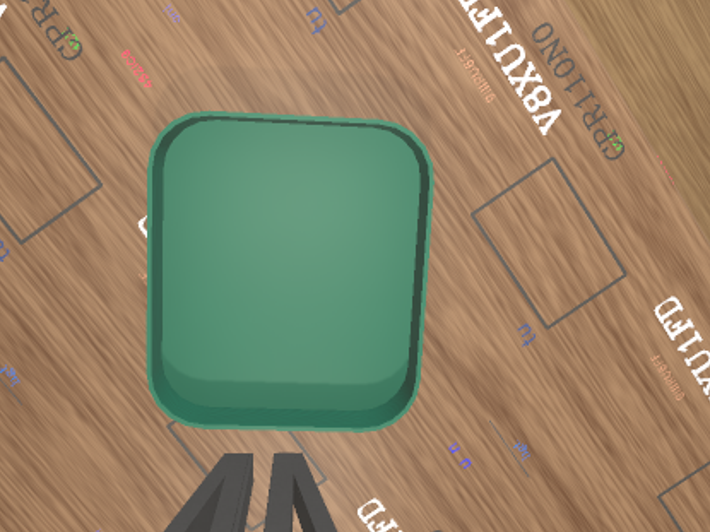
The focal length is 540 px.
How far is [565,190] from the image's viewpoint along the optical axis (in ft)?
0.856

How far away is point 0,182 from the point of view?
9.26 inches

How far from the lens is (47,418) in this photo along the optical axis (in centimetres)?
25.6

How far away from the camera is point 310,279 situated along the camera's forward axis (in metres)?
0.253

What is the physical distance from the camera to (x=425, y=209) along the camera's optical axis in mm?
239

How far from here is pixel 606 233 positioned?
0.266 m

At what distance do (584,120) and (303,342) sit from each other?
0.167m

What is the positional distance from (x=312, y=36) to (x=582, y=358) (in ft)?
0.659

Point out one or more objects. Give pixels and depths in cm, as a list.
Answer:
- tray (286, 271): 25.1 cm

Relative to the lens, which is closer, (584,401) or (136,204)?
(136,204)

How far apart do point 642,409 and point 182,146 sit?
25.8 centimetres

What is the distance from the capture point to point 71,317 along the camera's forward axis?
24.9 centimetres

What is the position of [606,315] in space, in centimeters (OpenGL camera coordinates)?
(12.2, -2.4, -27.3)

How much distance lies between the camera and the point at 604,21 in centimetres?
115.1

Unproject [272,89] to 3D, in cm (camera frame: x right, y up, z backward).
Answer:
(-3.7, 7.9, -24.0)

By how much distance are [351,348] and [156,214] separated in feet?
0.355
